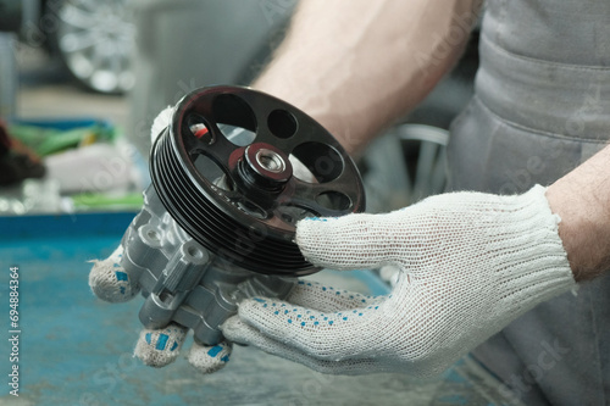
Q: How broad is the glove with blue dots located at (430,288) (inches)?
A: Just about 4.1 inches.
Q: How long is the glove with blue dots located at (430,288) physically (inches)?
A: Somewhere around 8.4 inches.
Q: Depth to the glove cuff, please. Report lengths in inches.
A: Somewhere near 28.3 inches.
